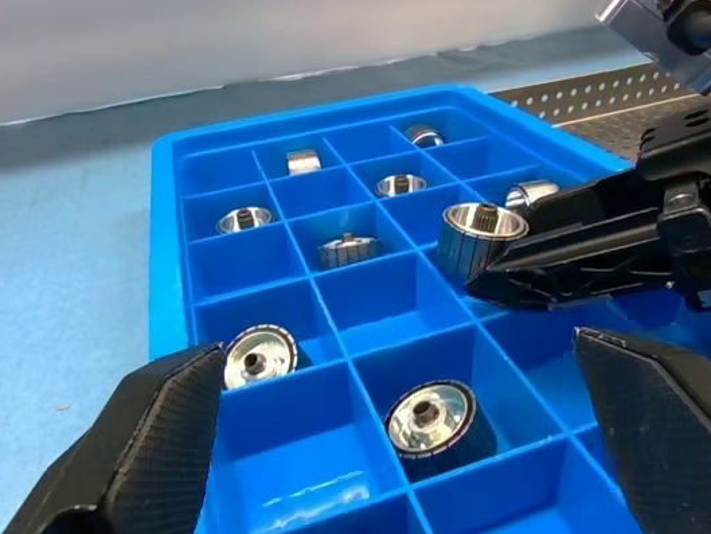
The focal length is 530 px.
Say which is more distant from the camera: pixel column 303, row 412 or pixel column 157, row 241.
Answer: It would be pixel column 157, row 241.
Please give distance of pixel column 347, row 525 from pixel column 378, row 242. I need it in centimeters.
Answer: My estimate is 15.9 centimetres.
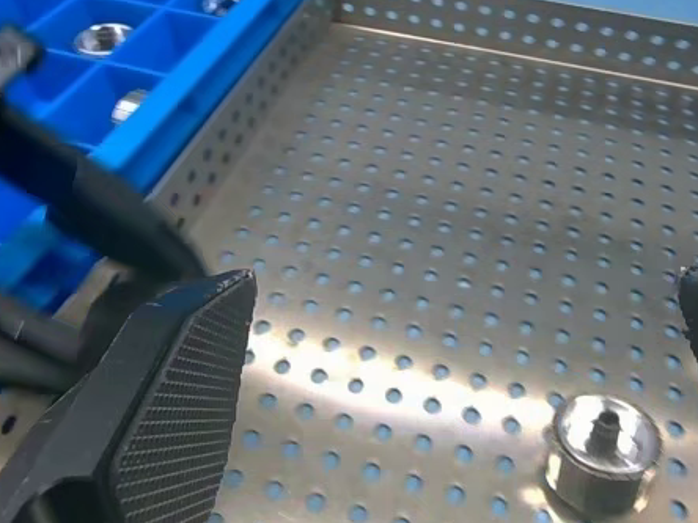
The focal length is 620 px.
Say which is more distant from the camera: pixel column 634, row 319 or pixel column 444, row 214.
Answer: It would be pixel column 444, row 214.
Please give distance of pixel column 338, row 84 from pixel column 508, row 471. I need it in centimeters.
Answer: My estimate is 27.1 centimetres.
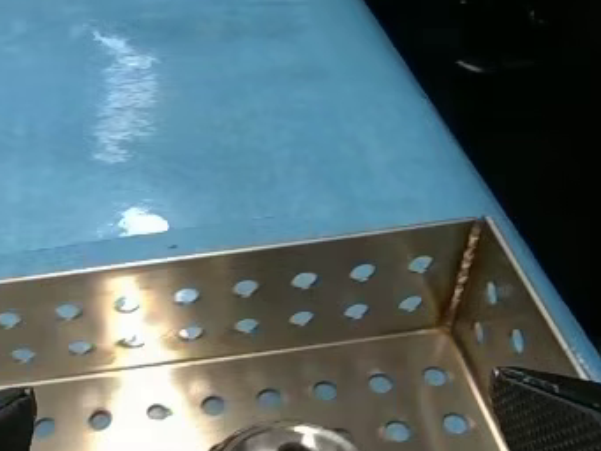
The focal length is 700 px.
Say which is more distant from the camera: pixel column 168, row 69 or pixel column 286, row 370.
Answer: It would be pixel column 168, row 69.
Please give distance of pixel column 363, row 323 from pixel column 344, row 207. I need it in centimeters.
Answer: My estimate is 6.2 centimetres.
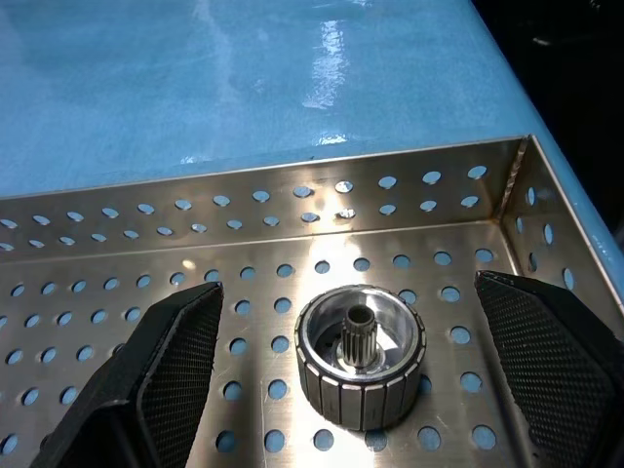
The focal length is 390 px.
Say which is more distant from the camera: pixel column 231, row 311 or pixel column 223, row 405.
Answer: It would be pixel column 231, row 311.
Please give distance of pixel column 178, row 17 from pixel column 384, row 48. I need it in centimeters.
Answer: My estimate is 17.6 centimetres.
